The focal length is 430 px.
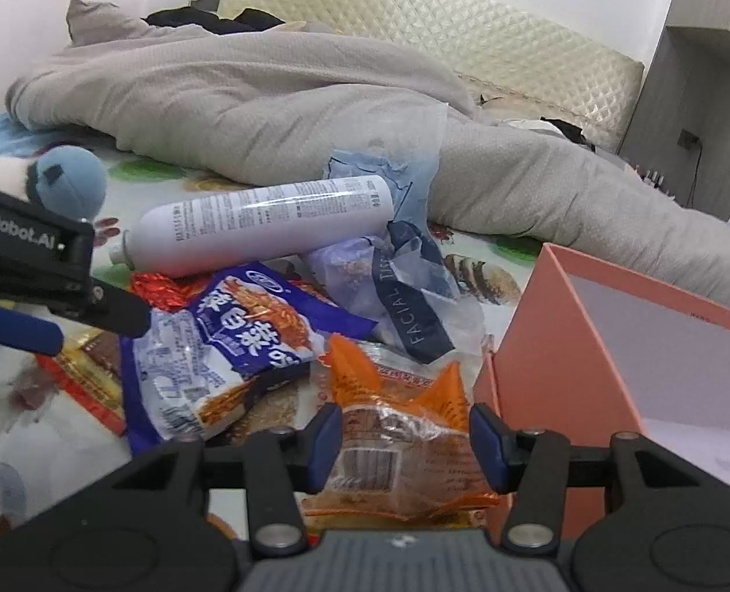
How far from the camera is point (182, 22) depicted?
1.079 metres

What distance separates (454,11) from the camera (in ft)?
4.586

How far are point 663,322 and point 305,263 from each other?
278 millimetres

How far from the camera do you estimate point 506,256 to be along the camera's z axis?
1.656 ft

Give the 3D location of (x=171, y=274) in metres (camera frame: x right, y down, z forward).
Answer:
(-0.146, -0.017, 0.300)

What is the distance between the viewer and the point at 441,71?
703 mm

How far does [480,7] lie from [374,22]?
0.426 m

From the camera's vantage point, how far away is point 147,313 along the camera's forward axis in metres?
0.172

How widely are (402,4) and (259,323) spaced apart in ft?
5.395

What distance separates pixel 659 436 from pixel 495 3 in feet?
5.583

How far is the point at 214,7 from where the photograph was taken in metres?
1.510

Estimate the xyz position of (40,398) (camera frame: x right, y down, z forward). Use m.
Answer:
(-0.193, 0.057, 0.195)

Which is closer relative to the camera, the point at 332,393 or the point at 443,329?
the point at 332,393

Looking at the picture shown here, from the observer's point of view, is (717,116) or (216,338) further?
(717,116)

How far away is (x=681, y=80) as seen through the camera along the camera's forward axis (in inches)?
52.79

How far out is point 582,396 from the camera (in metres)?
0.149

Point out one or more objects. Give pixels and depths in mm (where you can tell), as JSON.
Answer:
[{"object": "orange packet", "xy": [399, 414], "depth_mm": 184}, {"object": "quilted headboard", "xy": [457, 28], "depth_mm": 1426}, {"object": "pink box", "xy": [572, 322], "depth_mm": 175}, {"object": "grey blanket", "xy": [260, 96], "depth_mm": 512}, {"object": "grey cabinet", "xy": [688, 85], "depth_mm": 1342}, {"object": "crumpled clear wrapper", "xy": [411, 293]}]

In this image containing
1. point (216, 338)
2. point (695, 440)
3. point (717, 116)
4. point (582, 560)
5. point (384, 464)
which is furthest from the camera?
point (717, 116)
